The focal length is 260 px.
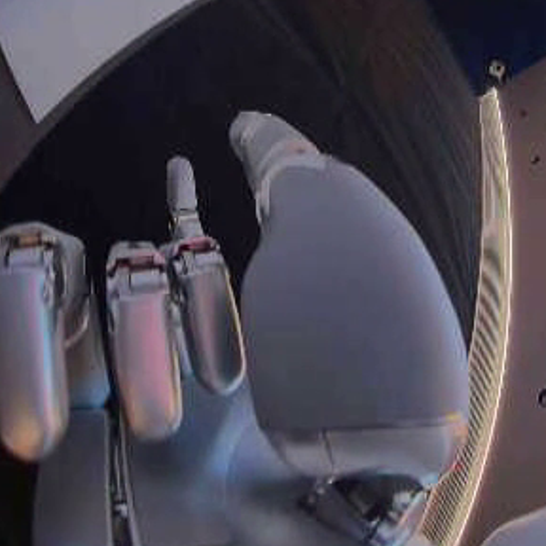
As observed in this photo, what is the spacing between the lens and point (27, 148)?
155mm

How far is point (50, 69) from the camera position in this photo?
0.382 feet

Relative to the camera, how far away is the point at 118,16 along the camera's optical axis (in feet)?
0.464

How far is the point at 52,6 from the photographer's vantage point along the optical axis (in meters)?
0.081

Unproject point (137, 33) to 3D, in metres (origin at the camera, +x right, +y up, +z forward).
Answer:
(-0.134, 0.187, 0.183)

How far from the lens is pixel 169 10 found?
0.647 ft

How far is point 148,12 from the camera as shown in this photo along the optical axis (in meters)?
0.172

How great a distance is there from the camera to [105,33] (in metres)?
0.144

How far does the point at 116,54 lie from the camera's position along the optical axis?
18.0 centimetres

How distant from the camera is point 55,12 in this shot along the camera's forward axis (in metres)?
0.086
